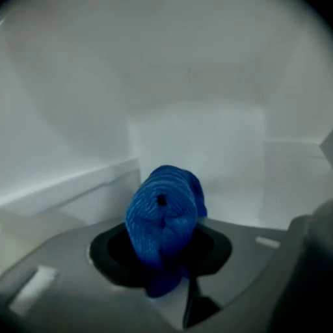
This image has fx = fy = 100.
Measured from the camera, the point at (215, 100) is 12.1 centimetres away.
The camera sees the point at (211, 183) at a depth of 13.7 centimetres.
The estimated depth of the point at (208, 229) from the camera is 6.1 centimetres.
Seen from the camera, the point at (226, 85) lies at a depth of 11.1 centimetres.
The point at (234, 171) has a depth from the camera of 13.1 centimetres.
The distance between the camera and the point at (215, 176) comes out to 13.5 centimetres.
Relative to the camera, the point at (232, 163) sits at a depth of 13.1 centimetres.
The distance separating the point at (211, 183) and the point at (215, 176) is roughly 1.2 centimetres.
